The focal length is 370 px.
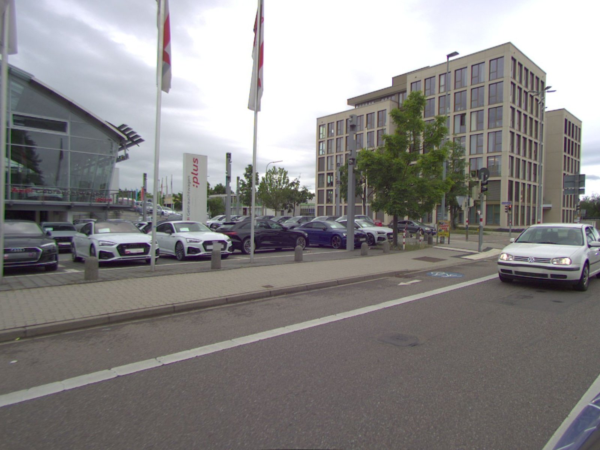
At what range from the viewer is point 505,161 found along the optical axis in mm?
53918

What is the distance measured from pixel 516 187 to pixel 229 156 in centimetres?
4861

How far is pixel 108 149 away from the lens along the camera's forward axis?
27.9 metres

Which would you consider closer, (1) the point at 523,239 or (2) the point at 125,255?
(1) the point at 523,239

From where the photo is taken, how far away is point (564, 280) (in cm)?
787

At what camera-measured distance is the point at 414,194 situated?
19073 mm

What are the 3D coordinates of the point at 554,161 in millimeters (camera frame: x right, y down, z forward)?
(50644, -12091, 73853)

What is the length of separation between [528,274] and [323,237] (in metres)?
11.1

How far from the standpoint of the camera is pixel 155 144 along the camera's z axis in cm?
938

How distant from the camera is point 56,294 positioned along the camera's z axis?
262 inches

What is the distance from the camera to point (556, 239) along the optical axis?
10.0 m

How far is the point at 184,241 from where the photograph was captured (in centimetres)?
1248

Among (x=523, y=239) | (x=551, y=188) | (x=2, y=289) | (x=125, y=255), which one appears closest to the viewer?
(x=2, y=289)

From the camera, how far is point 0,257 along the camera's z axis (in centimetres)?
880

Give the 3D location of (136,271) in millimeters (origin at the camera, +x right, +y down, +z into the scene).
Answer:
(-4216, 1147, 9618)

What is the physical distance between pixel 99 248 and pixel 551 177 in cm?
8532

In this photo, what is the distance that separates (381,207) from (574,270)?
9.73 metres

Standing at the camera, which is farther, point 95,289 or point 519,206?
point 519,206

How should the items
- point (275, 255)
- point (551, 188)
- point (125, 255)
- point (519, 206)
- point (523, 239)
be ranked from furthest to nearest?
1. point (551, 188)
2. point (519, 206)
3. point (275, 255)
4. point (125, 255)
5. point (523, 239)

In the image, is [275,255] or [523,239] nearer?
[523,239]

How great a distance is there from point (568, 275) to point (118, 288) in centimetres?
919

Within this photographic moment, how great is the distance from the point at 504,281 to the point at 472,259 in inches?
190

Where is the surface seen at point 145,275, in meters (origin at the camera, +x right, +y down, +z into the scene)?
(-3.55, 1.12, 8.56)
